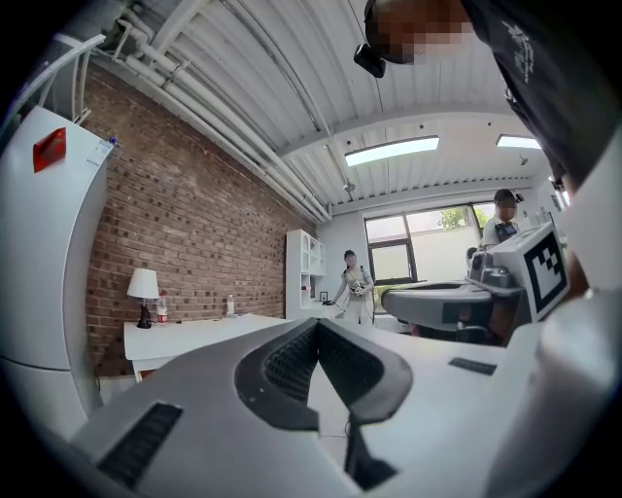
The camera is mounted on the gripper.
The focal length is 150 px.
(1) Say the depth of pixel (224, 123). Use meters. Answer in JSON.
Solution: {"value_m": 1.10}
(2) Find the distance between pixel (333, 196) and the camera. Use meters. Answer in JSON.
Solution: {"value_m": 3.04}
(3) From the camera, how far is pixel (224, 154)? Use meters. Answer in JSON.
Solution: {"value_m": 1.38}
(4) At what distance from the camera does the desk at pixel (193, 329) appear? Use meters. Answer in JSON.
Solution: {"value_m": 0.75}
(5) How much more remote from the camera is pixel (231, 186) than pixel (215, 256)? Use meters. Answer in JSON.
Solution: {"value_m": 0.24}
